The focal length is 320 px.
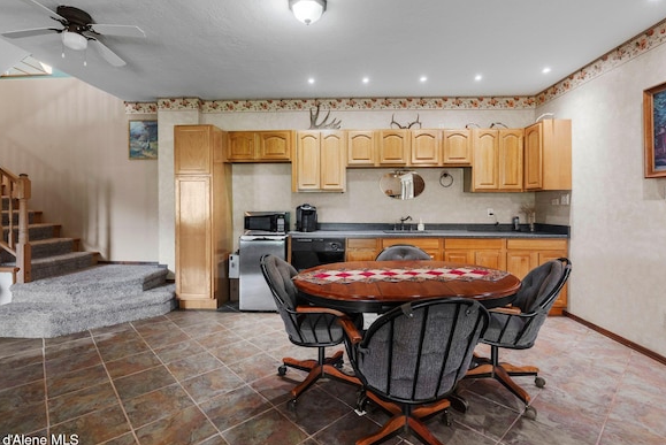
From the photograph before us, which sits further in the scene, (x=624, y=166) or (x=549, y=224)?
(x=549, y=224)

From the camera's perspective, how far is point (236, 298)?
15.3ft

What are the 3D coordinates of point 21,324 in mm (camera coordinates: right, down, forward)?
(-3119, 1021, 3165)

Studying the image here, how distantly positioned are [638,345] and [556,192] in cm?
186

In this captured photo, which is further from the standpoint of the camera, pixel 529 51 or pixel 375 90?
pixel 375 90

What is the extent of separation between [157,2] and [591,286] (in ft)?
16.2

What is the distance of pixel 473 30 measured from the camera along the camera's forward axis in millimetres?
2834

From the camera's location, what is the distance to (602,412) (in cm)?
209

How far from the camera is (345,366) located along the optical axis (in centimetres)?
265

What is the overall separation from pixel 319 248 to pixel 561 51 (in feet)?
10.9

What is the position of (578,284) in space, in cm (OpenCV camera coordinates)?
(281, 71, 375)

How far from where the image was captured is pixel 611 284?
3.29 meters

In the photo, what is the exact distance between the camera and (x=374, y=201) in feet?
15.3

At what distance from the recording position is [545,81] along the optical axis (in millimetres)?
3989

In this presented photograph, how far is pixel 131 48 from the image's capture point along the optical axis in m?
3.11

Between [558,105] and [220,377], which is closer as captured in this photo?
[220,377]

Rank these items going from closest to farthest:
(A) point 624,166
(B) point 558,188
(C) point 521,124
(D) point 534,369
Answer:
(D) point 534,369
(A) point 624,166
(B) point 558,188
(C) point 521,124

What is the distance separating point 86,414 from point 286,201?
3.20 metres

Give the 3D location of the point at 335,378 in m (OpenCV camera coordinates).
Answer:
(0.01, 1.12, 2.32)

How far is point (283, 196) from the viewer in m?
4.68

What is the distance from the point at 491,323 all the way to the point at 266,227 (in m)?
3.02

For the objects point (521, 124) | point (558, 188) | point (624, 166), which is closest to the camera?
point (624, 166)

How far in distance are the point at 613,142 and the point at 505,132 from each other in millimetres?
1167
